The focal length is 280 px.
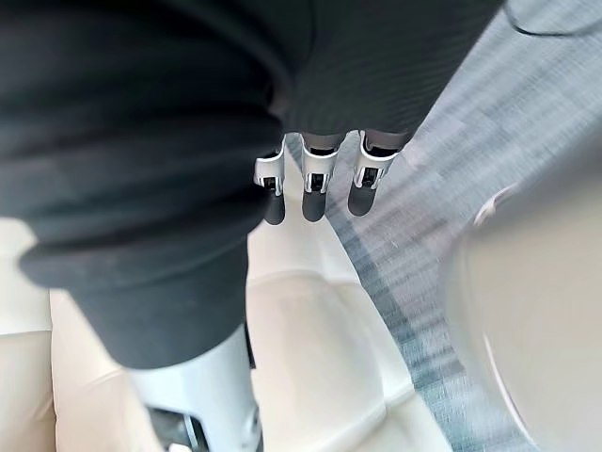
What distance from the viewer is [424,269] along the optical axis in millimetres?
573

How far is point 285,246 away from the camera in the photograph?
410 millimetres

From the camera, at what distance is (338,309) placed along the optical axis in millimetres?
414

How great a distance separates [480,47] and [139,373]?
0.788 m

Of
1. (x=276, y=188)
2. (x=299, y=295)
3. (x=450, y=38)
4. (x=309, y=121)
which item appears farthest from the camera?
(x=299, y=295)

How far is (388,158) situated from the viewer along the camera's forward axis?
14.0 cm

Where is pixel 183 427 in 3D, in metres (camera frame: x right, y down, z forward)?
(-0.024, 0.042, 0.062)

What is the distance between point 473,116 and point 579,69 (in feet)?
0.573

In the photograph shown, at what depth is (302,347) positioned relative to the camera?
31.1 cm

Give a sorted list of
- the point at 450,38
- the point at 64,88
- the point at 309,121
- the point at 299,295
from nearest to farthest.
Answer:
the point at 64,88 < the point at 450,38 < the point at 309,121 < the point at 299,295

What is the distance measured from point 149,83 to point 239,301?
1.83 inches

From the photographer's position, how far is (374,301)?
0.618 meters

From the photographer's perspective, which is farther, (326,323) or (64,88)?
(326,323)

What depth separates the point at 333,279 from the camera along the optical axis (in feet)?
1.518

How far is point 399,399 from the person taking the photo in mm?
404

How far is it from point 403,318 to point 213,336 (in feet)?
1.939

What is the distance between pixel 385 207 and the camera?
641mm

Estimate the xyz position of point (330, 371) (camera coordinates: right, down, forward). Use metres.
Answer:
(0.041, 0.149, 0.315)

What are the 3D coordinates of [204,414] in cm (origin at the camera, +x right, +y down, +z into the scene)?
(-2.0, 3.9, 6.3)

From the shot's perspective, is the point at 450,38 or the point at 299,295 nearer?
the point at 450,38

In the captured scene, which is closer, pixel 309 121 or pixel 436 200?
pixel 309 121

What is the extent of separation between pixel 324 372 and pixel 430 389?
1.138 ft

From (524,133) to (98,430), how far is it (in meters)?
0.859
